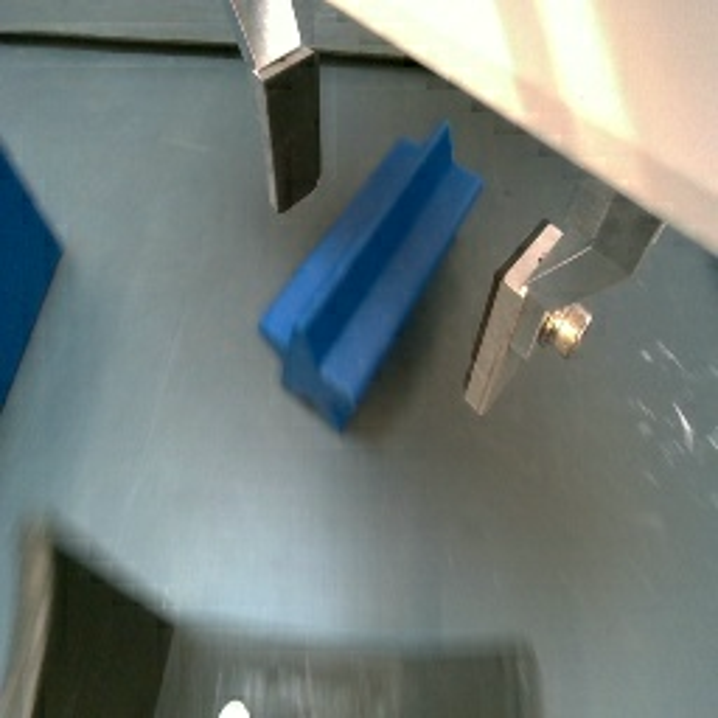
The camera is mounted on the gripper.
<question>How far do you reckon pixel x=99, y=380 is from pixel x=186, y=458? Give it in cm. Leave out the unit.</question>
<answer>5</answer>
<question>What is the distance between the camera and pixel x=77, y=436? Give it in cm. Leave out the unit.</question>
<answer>17</answer>
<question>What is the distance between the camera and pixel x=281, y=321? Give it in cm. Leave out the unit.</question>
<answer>16</answer>
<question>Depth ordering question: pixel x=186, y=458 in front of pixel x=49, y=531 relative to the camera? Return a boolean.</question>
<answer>False</answer>
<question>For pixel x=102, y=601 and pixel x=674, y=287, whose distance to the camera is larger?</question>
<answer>pixel x=674, y=287</answer>
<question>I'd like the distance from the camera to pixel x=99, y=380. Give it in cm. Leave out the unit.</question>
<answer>18</answer>
